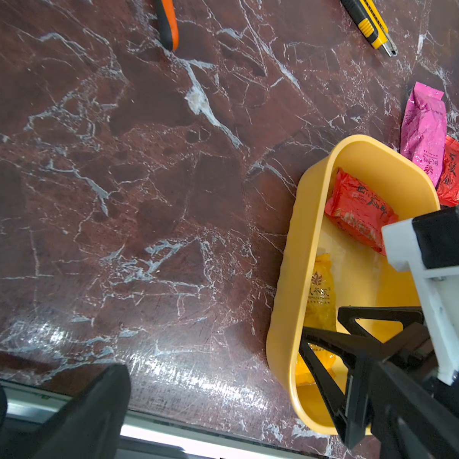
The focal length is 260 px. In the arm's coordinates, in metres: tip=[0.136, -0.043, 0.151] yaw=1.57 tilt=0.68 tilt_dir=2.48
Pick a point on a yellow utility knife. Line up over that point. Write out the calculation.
Yellow utility knife: pixel (371, 23)
Going straight down, the gripper lands at: (174, 298)
Gap right in the picture ≈ 0.237 m
Gap up in the picture ≈ 0.306 m
Picture right, in the arm's axes = (cos(yaw), sin(yaw)) = (cos(1.57), sin(1.57)) = (0.001, 1.000)
Picture up, in the arm's axes = (-sin(yaw), cos(yaw)) = (-1.000, 0.001)
Move = gap right * picture right + gap up * picture up = 0.237 * (0.001, 1.000) + 0.306 * (-1.000, 0.001) = (-0.306, 0.237) m
New position = tip + move = (0.136, -0.043) + (-0.306, 0.237) = (-0.170, 0.194) m
Distance to move = sqrt((-0.306)^2 + 0.237^2) = 0.387 m
Already lined up (within 0.02 m)? 0.387 >= 0.02, so no
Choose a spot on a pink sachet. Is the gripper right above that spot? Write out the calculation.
Pink sachet: pixel (424, 117)
Going straight down, the gripper lands at: (174, 298)
Gap right in the picture ≈ 0.313 m
Gap up in the picture ≈ 0.199 m
Picture right, in the arm's axes = (cos(yaw), sin(yaw)) = (cos(1.57), sin(1.57)) = (0.001, 1.000)
Picture up, in the arm's axes = (-sin(yaw), cos(yaw)) = (-1.000, 0.001)
Move = gap right * picture right + gap up * picture up = 0.313 * (0.001, 1.000) + 0.199 * (-1.000, 0.001) = (-0.199, 0.313) m
New position = tip + move = (0.136, -0.043) + (-0.199, 0.313) = (-0.063, 0.270) m
Distance to move = sqrt((-0.199)^2 + 0.313^2) = 0.371 m
Lined up (within 0.02 m)? 0.371 >= 0.02, so no
